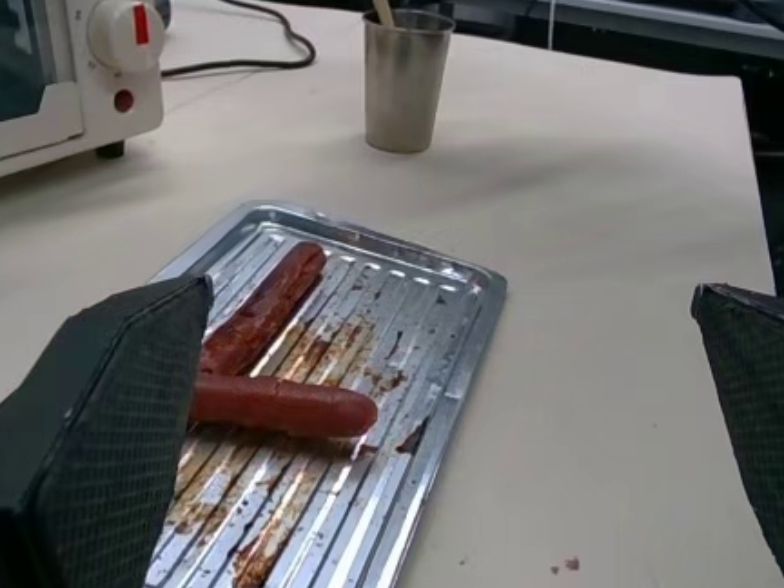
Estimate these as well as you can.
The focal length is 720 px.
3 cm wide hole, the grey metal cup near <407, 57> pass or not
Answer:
No
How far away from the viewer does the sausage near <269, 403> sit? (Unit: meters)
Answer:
0.242 m
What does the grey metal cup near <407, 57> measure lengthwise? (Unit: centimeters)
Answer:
9.1 cm
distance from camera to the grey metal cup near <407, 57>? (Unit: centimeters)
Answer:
45.9 cm
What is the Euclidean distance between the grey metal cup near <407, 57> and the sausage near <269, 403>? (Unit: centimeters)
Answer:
28.5 cm
